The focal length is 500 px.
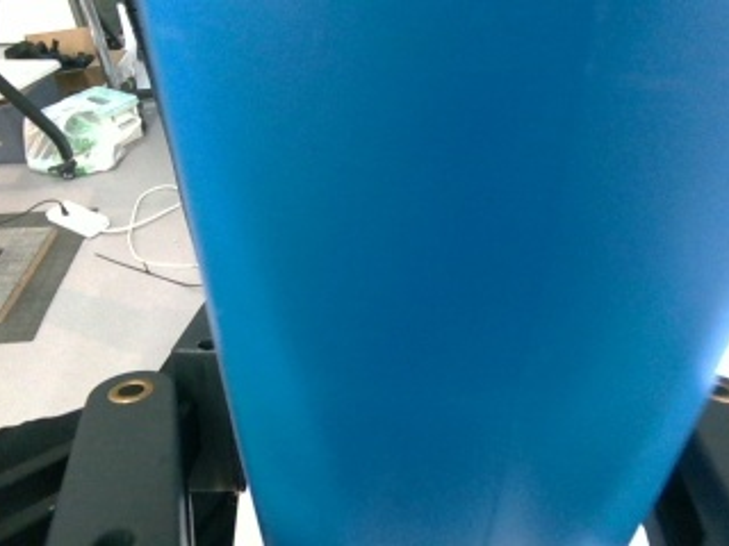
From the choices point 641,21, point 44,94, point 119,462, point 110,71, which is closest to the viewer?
point 641,21

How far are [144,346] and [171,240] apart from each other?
507 mm

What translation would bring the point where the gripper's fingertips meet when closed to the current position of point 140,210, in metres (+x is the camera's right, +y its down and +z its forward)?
(-0.853, -0.245, 1.718)

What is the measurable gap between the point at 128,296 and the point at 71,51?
224.0cm

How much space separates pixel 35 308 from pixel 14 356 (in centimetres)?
18.9

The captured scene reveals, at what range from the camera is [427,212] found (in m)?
0.044

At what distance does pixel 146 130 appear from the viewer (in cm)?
239.2

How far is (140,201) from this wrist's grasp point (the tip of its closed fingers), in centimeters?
199.8

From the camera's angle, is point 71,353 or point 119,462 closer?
point 119,462

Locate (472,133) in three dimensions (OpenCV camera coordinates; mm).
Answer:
(9, -11, 40)

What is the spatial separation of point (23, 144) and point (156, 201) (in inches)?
33.00

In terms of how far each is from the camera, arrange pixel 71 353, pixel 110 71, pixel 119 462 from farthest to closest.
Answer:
pixel 110 71
pixel 71 353
pixel 119 462

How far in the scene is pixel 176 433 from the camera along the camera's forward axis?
67 millimetres

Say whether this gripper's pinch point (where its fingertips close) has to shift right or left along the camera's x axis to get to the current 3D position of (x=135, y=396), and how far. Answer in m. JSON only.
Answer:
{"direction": "left", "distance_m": 0.039}

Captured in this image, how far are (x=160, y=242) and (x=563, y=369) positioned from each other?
1.787 metres

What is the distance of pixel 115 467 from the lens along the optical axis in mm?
60

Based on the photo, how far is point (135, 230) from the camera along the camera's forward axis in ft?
5.663

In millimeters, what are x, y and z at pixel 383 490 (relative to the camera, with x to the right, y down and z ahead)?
(2, 27, 61)

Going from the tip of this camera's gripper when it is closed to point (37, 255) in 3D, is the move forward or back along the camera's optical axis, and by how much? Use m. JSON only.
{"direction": "forward", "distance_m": 1.478}

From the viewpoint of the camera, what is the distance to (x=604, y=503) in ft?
0.209

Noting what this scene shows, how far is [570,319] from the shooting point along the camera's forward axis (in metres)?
0.049

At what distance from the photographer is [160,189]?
6.390 ft

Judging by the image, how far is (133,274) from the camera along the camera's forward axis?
1.534 meters

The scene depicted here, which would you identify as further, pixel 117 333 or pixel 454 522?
pixel 117 333

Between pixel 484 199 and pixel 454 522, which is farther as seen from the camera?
pixel 454 522

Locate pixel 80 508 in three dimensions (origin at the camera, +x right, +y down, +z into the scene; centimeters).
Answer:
(-3.2, 2.6, 5.4)
